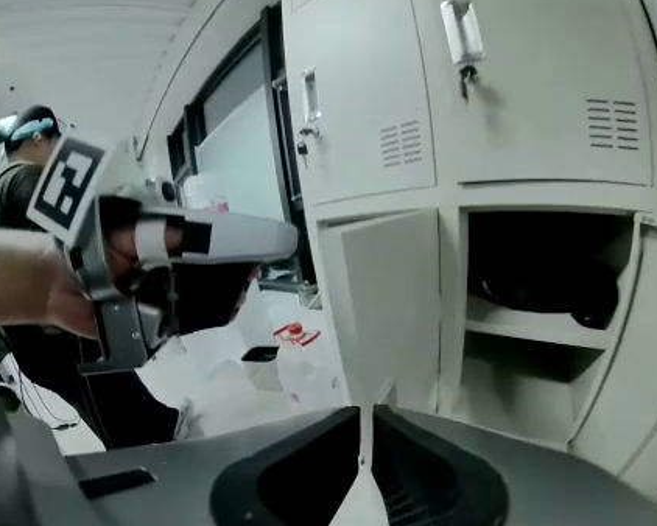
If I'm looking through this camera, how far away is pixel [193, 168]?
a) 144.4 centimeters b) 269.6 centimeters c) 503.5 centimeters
b)
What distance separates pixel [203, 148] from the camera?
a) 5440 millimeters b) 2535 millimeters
b)
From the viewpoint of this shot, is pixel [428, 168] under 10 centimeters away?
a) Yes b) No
b)
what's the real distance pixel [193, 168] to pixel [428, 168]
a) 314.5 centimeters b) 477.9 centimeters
a)
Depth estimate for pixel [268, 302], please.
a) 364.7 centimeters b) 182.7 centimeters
b)
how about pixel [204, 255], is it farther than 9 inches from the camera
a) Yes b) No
b)
